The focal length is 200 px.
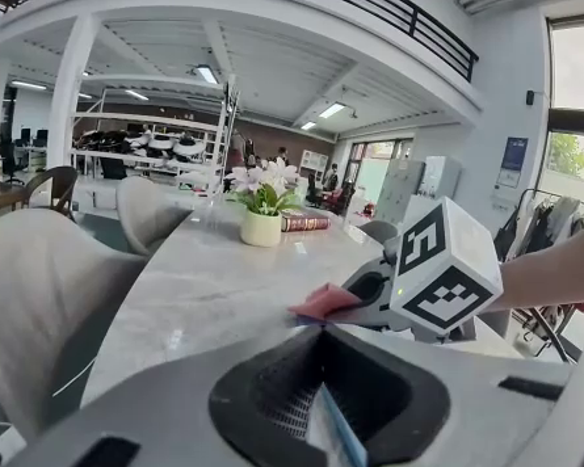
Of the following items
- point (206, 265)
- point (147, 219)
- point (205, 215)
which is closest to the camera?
point (206, 265)

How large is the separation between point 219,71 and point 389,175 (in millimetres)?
3915

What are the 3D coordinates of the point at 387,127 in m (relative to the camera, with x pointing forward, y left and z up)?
(3.977, -2.205, 2.509)

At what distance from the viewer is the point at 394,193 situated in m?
3.277

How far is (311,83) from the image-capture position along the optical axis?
3310mm

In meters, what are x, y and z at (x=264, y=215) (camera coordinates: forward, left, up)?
(0.473, 0.066, 0.042)

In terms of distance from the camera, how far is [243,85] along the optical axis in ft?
13.101

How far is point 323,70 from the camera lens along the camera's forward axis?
272.9cm

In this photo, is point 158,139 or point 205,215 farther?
point 158,139

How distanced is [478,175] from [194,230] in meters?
3.421

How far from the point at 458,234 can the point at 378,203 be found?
3.949 meters

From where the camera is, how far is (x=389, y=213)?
11.051 feet

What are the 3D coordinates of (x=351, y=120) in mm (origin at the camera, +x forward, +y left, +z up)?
(4543, -1474, 2960)

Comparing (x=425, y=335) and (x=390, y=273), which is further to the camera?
(x=390, y=273)

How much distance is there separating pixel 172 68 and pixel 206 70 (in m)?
1.296

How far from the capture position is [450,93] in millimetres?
1873

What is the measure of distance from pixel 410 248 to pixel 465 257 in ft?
0.170

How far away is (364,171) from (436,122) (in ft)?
7.330

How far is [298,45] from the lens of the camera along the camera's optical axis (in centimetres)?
220.4

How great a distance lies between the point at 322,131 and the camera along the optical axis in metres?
5.225

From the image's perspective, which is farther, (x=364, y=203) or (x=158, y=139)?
(x=364, y=203)

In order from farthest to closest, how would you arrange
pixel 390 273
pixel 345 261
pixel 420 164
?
1. pixel 420 164
2. pixel 345 261
3. pixel 390 273

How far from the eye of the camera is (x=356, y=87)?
2.988 meters
